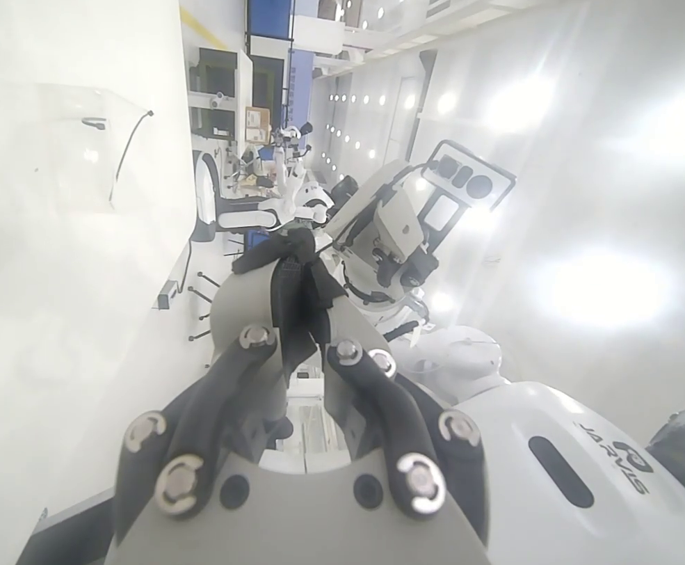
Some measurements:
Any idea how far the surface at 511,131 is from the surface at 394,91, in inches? roughly 105.8 in
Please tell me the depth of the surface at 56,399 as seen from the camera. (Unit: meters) Estimated at 0.233 m.
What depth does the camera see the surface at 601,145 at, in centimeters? 355.4 cm.
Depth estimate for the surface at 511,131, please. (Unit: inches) The depth is 172.2 in.
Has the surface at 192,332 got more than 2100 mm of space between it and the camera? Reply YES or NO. YES
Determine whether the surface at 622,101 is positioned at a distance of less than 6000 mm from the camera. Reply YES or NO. YES
